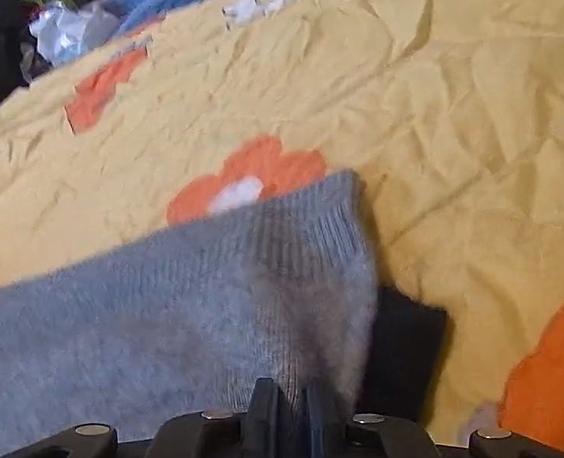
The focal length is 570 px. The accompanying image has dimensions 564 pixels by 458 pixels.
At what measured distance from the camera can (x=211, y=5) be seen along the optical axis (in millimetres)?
596

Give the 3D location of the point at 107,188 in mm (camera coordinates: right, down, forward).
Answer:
(-121, -29, 387)

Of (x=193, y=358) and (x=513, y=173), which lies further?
(x=513, y=173)

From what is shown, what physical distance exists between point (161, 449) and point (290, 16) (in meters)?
0.42

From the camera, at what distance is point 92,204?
0.38 m

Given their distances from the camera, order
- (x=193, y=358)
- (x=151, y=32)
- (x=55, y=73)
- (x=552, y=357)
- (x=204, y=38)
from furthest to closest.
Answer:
1. (x=55, y=73)
2. (x=151, y=32)
3. (x=204, y=38)
4. (x=193, y=358)
5. (x=552, y=357)

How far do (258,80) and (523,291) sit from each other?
0.884 ft

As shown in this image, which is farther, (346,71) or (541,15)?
(346,71)

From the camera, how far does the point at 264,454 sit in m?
0.09

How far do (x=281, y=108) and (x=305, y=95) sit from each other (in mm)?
16

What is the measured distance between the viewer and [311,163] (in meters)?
0.29

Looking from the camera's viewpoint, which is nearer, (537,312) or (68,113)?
(537,312)

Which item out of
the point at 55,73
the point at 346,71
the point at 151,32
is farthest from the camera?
the point at 55,73

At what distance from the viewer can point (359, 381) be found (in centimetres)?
16.7

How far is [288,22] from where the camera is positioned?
16.93 inches

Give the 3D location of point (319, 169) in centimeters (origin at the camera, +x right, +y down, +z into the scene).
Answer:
(1.8, -2.9, 28.1)

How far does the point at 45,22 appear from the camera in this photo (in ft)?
2.78

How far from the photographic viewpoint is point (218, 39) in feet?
1.56

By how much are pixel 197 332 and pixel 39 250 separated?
0.23 meters

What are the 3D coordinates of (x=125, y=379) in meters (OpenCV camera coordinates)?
(-0.055, 0.052, 0.190)

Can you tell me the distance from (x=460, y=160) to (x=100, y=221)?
227 mm

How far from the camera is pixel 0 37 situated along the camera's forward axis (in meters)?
0.87

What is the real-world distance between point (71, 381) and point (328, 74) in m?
0.24
